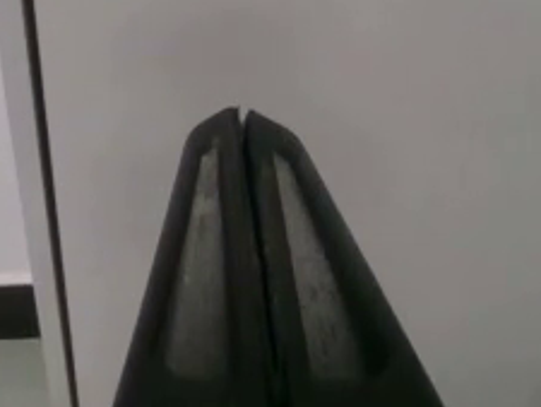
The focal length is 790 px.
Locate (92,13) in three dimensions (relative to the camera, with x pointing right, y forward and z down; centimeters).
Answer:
(-4.8, 20.6, -5.1)

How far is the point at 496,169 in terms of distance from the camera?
0.286 m

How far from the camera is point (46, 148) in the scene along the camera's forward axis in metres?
0.233

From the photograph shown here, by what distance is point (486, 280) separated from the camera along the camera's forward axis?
330 mm

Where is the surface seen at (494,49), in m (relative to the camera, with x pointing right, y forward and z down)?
(0.067, 0.248, -0.047)

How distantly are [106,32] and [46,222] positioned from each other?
0.071 metres

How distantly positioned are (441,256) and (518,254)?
0.033m

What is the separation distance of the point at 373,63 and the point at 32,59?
0.101 m

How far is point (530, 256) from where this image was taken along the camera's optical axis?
32.5cm

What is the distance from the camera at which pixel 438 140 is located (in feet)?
0.882

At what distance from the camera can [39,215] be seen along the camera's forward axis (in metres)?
0.247

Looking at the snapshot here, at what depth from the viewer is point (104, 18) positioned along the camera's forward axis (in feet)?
0.682

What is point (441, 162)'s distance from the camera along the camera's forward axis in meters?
0.276

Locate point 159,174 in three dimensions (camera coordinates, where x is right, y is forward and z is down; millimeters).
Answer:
(-36, 250, -9)

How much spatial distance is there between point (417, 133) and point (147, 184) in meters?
0.090

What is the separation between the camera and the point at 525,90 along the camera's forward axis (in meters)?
0.263
